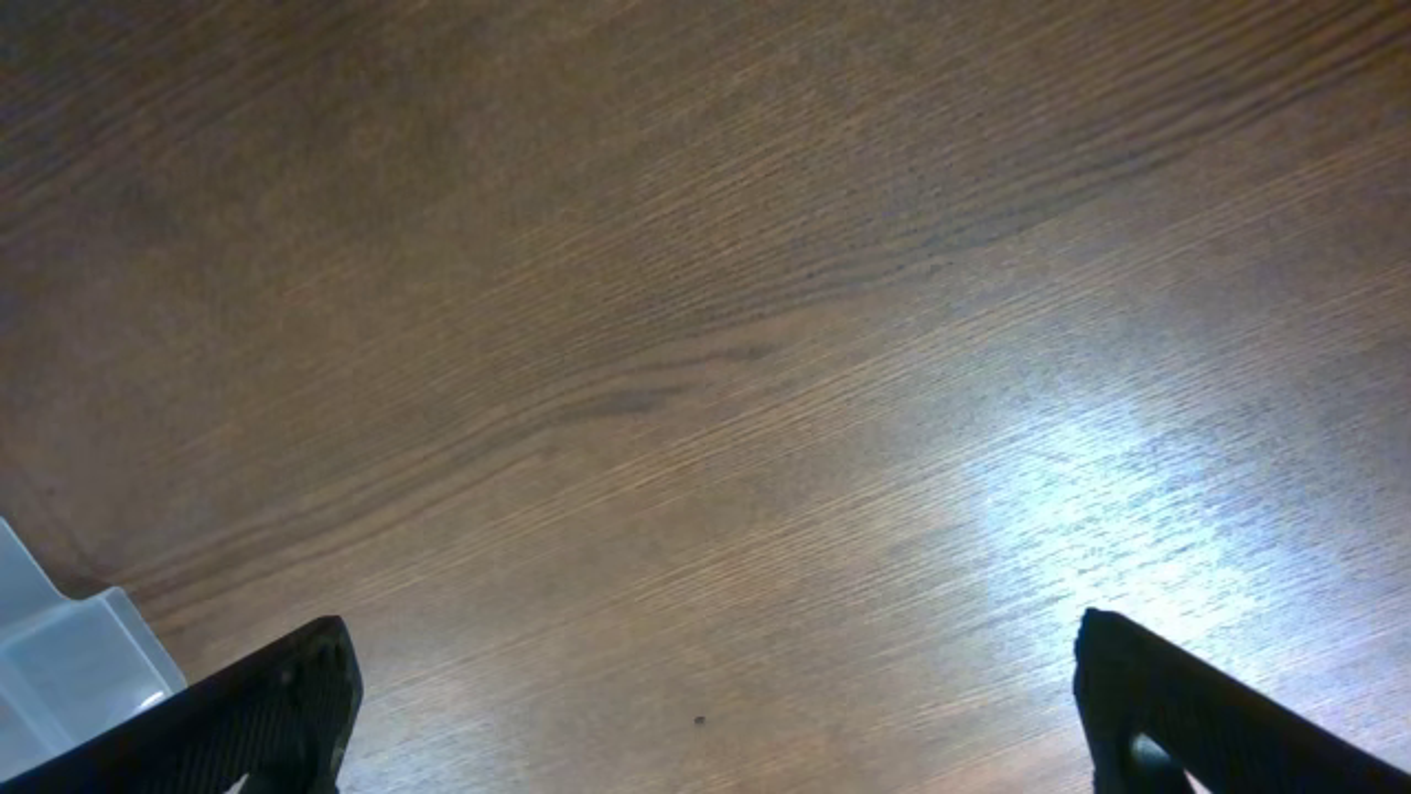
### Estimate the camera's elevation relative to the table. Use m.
0.279m.

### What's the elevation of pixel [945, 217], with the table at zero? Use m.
0.000m.

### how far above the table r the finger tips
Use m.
0.196m.

